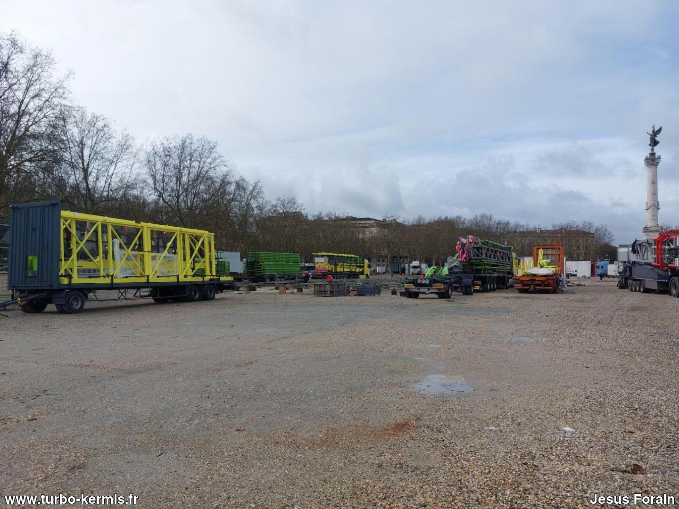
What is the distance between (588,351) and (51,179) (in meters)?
30.9

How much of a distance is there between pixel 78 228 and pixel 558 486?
17970 millimetres

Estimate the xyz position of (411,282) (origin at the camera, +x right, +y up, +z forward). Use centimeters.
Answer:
(373, -142, 2491)

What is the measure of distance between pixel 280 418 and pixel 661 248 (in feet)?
92.6

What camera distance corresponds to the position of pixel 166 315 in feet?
55.6

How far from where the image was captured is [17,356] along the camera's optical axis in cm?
884

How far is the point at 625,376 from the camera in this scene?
7008 millimetres

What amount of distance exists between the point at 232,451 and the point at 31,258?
1586 cm

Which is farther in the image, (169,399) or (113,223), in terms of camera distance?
(113,223)

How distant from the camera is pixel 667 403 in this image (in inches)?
219

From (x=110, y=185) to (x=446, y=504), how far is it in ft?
145

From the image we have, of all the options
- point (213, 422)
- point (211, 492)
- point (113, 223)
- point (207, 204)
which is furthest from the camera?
point (207, 204)

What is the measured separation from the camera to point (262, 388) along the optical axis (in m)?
6.38

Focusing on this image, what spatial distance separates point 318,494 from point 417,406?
7.40 ft

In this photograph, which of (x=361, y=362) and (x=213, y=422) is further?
(x=361, y=362)

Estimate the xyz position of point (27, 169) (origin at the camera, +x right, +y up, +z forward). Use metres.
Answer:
(-16.92, 4.61, 26.20)

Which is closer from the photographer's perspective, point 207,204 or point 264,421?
point 264,421

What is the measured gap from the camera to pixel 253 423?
4.96m

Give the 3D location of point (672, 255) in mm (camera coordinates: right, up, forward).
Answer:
(17585, -62, 25531)

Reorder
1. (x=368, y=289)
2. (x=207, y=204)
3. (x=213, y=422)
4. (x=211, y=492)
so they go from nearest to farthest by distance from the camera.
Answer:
(x=211, y=492), (x=213, y=422), (x=368, y=289), (x=207, y=204)

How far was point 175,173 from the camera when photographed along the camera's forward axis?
160 ft

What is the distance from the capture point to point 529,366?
7730 millimetres

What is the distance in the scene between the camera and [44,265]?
16438mm
